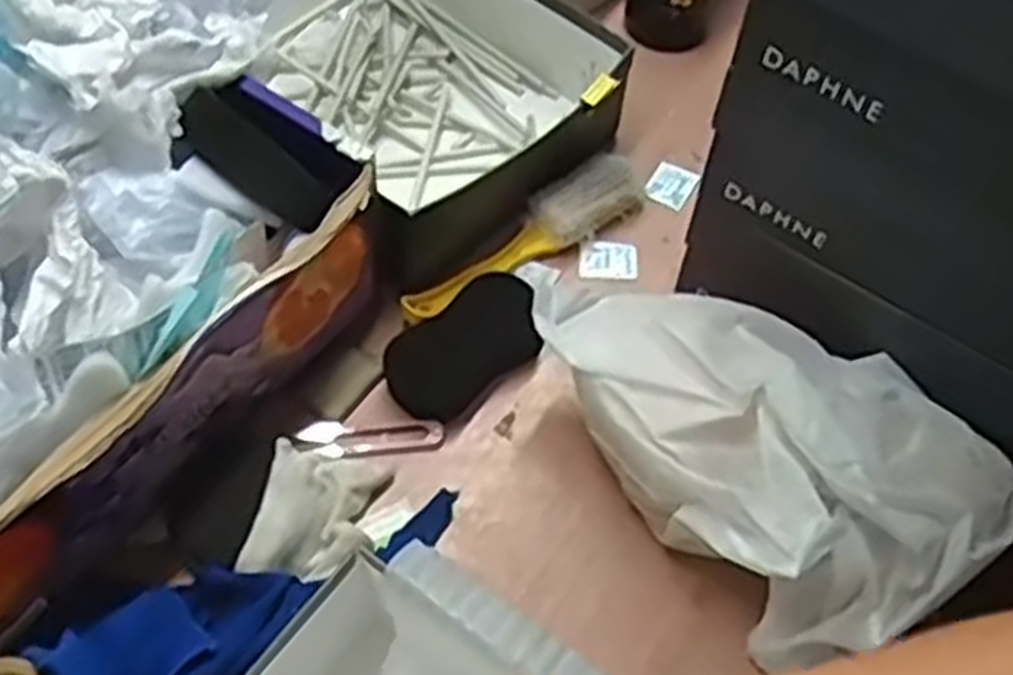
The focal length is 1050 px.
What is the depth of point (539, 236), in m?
0.790
